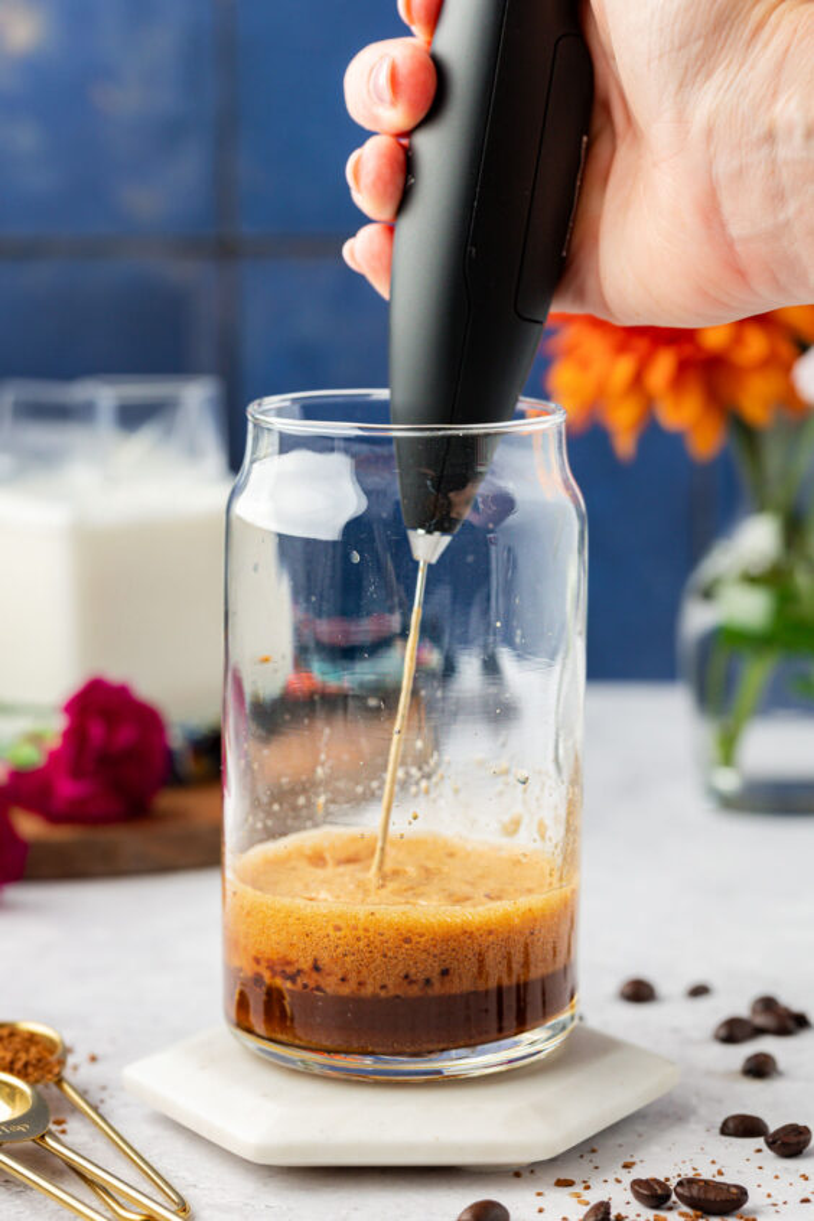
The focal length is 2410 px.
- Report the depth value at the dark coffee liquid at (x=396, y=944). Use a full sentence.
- Along the camera's viewing axis, the dark coffee liquid at (x=396, y=944) is 0.479m out.
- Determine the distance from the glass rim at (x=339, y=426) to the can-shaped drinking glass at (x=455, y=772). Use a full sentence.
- In the real scene, the glass rim at (x=339, y=426) and the can-shaped drinking glass at (x=455, y=772) are separated by 0.076m, point to point.
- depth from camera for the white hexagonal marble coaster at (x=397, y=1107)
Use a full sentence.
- The white hexagonal marble coaster at (x=397, y=1107) is at a depth of 0.479m.
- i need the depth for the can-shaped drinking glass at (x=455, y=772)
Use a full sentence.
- From the lens, the can-shaped drinking glass at (x=455, y=772) is about 0.499m away.
